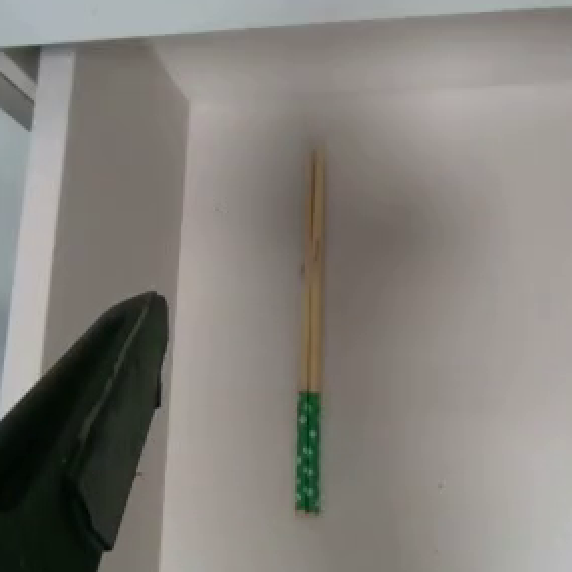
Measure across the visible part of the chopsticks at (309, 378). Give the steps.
Physical span ~ 22.7 cm
Opposite edges: (306, 512), (315, 149)
Span in the image = sqrt((315 - 306)**2 + (512 - 149)**2) = 363 px
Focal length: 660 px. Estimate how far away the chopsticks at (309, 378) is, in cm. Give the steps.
Depth = focal length * physical span / span in the image = 660 * 22.7 / 363 = 41.3 cm
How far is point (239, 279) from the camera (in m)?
0.42
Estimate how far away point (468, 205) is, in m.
0.41
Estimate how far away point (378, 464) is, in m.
0.39
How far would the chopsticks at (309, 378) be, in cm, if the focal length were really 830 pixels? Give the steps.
Depth = focal length * physical span / span in the image = 830 * 22.7 / 363 = 51.9 cm
